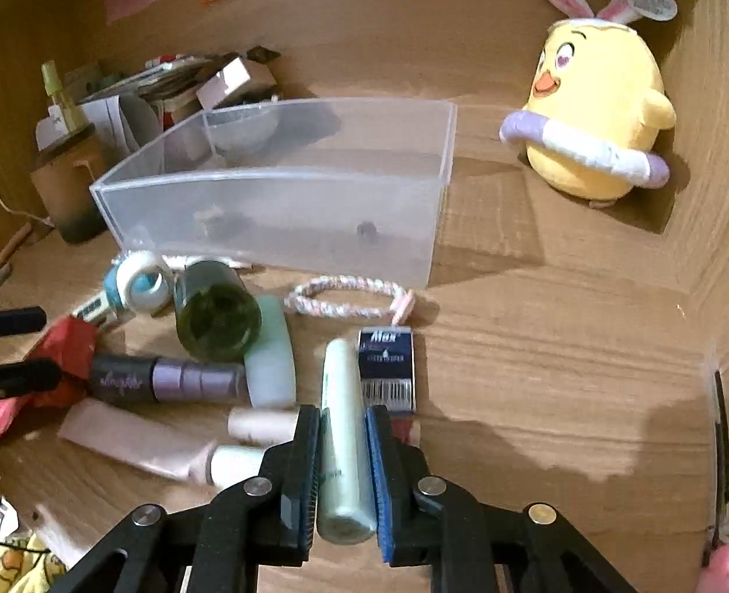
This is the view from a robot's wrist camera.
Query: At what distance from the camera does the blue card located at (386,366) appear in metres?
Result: Somewhere near 0.170 m.
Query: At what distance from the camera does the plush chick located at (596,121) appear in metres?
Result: The depth is 0.210 m.
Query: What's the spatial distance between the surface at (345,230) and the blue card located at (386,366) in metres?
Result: About 0.079 m apart.
